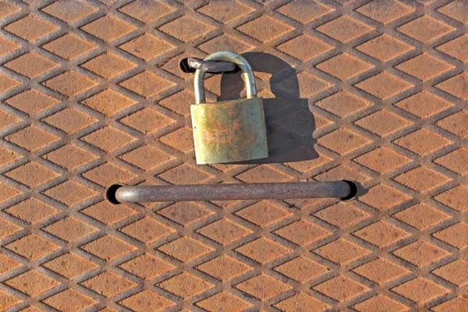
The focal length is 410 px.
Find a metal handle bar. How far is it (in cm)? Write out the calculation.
Pixel: (232, 193)
Endpoints: (108, 195), (356, 188)
Size in pixels = √((356 - 108)² + (195 - 188)²) = 248 px
Actual size ≈ 14.8 cm
Distance = focal length × actual size / size in pixels = 410 × 14.8 / 248 = 24.5 cm
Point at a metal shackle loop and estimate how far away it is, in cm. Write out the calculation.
Pixel: (225, 58)
Endpoints: (193, 82), (251, 68)
Size in pixels = √((251 - 193)² + (82 - 68)²) = 60 px
Actual size ≈ 3.3 cm
Distance = focal length × actual size / size in pixels = 410 × 3.3 / 60 = 22.6 cm
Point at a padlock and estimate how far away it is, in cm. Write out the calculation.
Pixel: (228, 120)
Endpoints: (227, 51), (230, 161)
Size in pixels = √((230 - 227)² + (161 - 51)²) = 110 px
Actual size ≈ 6.2 cm
Distance = focal length × actual size / size in pixels = 410 × 6.2 / 110 = 23.1 cm
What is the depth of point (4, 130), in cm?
25.0
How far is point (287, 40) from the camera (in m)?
0.249
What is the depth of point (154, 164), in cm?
25.2
